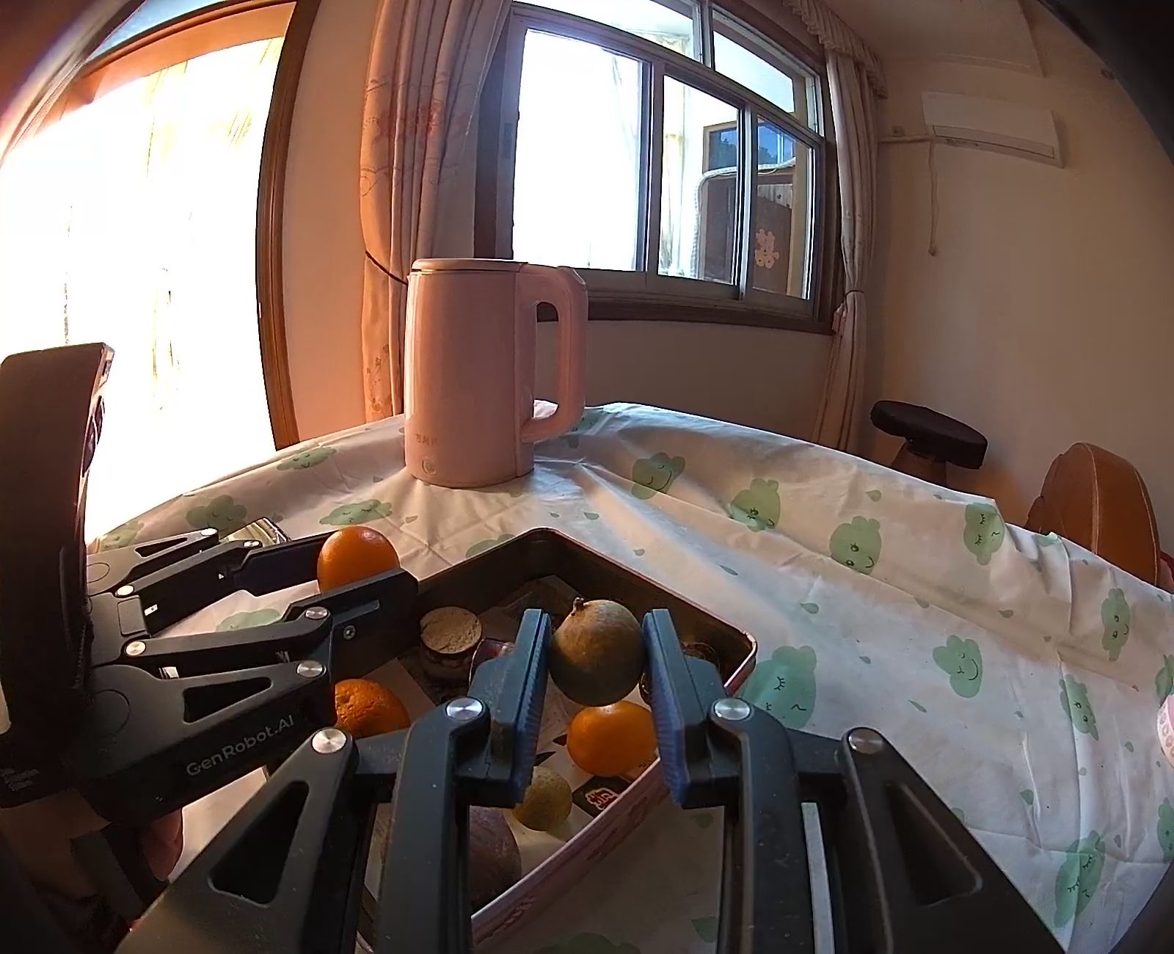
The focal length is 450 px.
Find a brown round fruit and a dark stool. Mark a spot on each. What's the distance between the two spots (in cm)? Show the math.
Brown round fruit: at (596, 647), depth ≈ 10.4 cm
Dark stool: at (935, 439), depth ≈ 144.8 cm
Difference in the image plane ≈ 144.9 cm
Depth difference = 144.8 - 10.4 = 134.4 cm
Straight-line distance = sqrt(difference in the image plane^2 + depth difference^2) = sqrt(144.9^2 + 134.4^2) = 197.6 cm
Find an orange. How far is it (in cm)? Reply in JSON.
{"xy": [352, 555], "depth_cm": 15.1}
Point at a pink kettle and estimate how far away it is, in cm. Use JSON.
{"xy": [470, 425], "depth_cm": 39.6}
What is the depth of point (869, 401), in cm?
210.5
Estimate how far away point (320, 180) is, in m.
0.662
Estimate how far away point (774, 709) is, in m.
0.201
